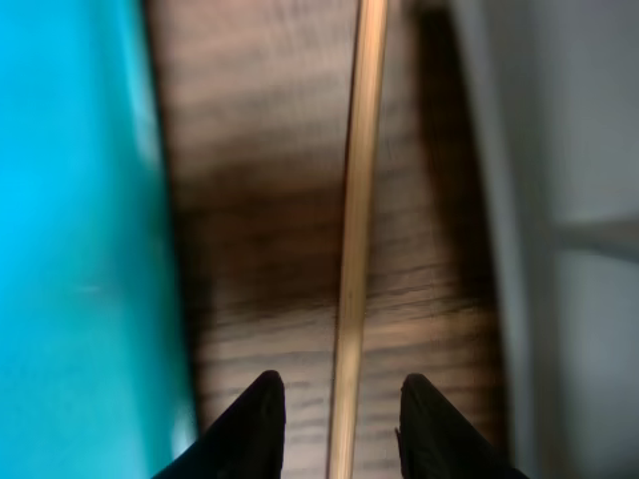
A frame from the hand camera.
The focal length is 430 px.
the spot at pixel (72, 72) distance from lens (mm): 107
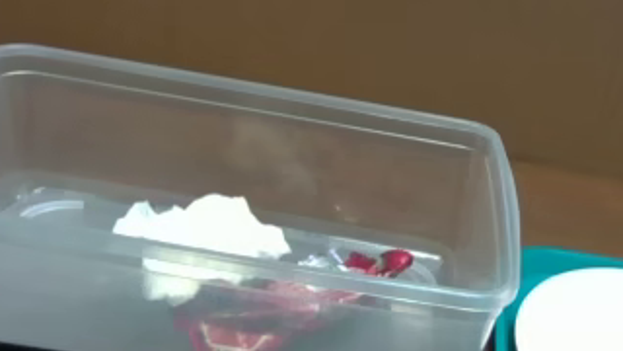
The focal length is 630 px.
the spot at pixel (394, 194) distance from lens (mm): 418
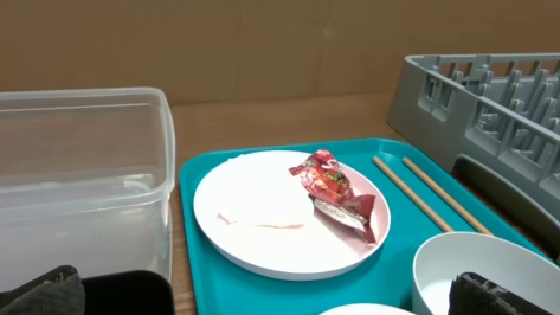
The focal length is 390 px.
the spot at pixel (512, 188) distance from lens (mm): 402
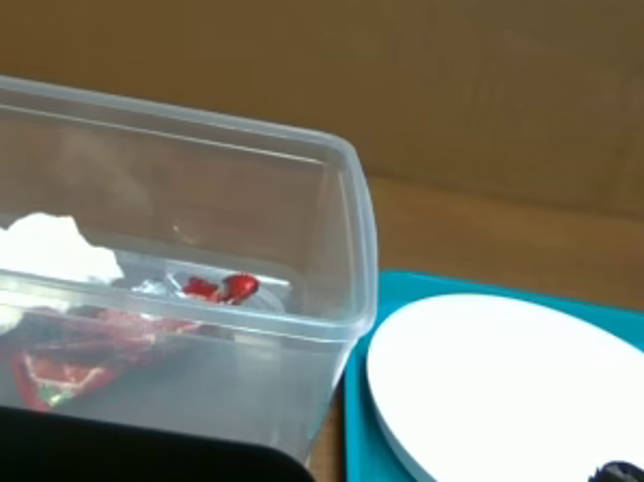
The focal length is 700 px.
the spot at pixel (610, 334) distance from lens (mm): 474
